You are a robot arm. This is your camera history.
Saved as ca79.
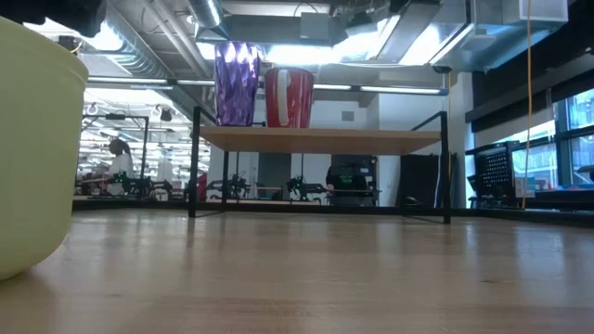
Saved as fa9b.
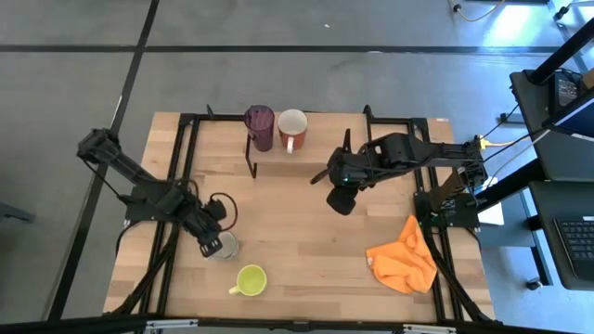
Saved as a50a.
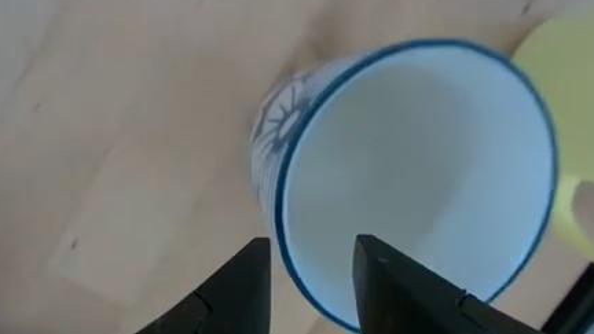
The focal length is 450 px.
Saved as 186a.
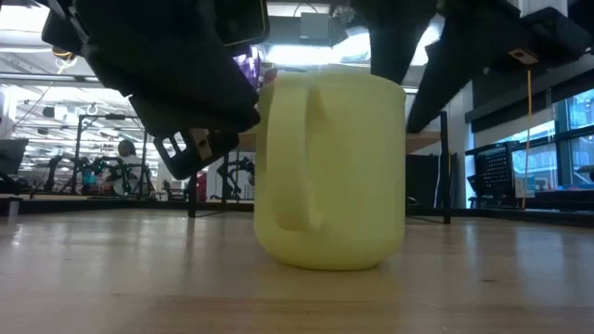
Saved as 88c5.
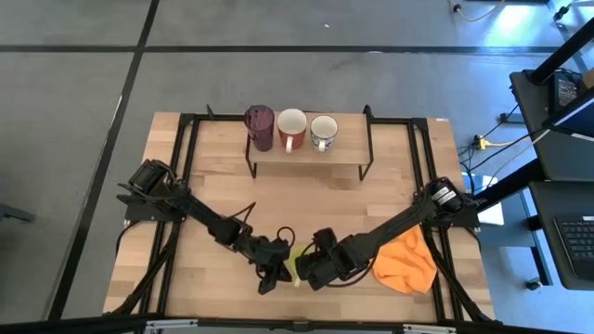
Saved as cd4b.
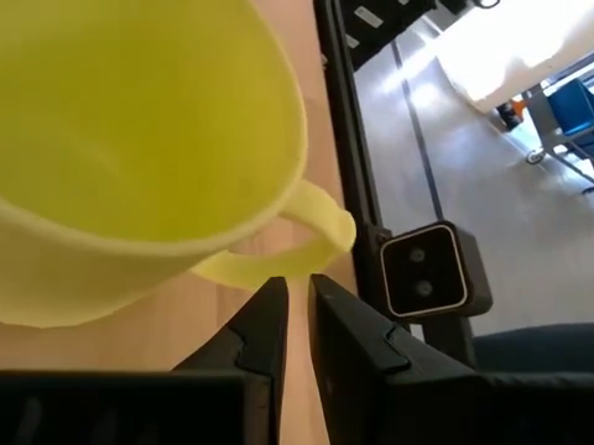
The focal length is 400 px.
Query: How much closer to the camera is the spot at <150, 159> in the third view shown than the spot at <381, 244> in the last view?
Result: 3.5 cm.
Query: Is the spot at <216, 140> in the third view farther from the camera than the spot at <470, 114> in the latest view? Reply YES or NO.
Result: NO.
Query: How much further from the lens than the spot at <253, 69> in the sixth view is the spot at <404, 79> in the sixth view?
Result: 241.3 cm.
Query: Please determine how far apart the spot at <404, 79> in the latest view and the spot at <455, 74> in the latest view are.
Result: 79.6 cm.
